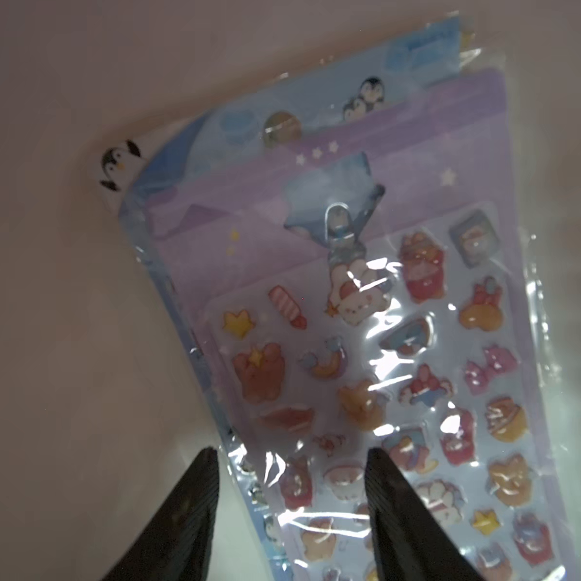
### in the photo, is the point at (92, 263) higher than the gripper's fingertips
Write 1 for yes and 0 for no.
1

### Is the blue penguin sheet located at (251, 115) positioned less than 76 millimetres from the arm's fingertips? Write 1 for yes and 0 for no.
0

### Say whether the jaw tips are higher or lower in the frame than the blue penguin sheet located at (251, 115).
lower

